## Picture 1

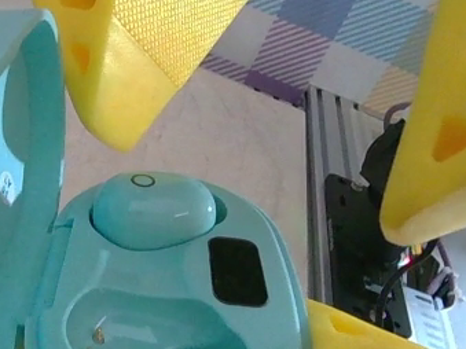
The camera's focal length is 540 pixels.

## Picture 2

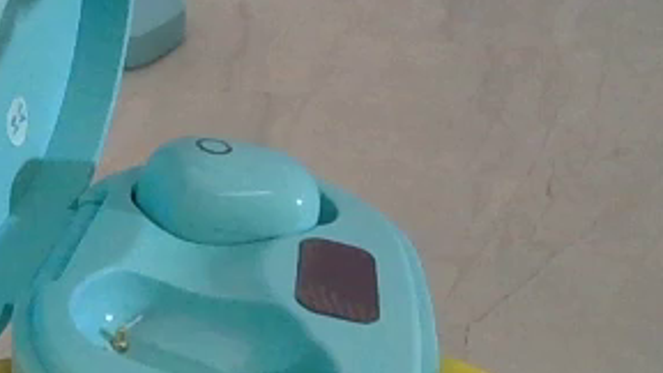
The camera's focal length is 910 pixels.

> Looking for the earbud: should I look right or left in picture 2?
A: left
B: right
A
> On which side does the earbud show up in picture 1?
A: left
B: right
A
